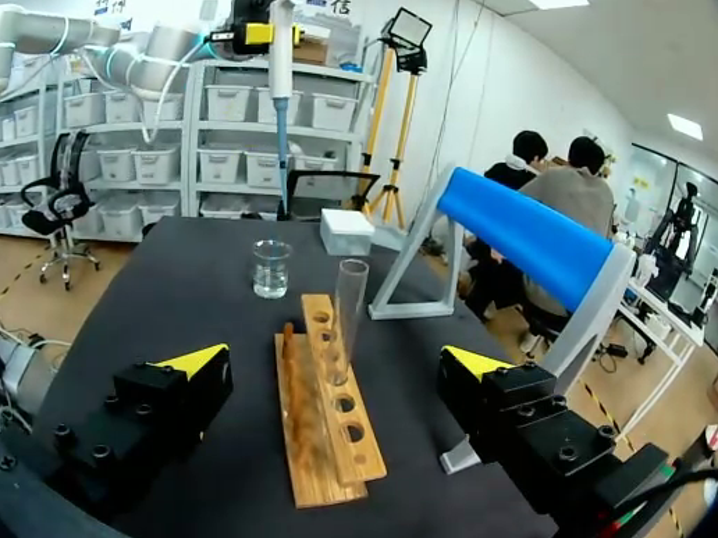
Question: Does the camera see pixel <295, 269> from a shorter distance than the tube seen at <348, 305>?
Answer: No

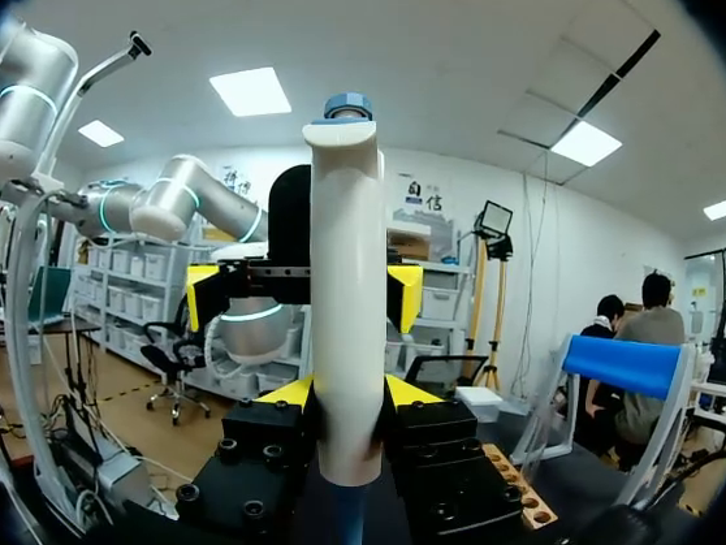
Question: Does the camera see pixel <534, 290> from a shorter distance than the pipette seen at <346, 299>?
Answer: No

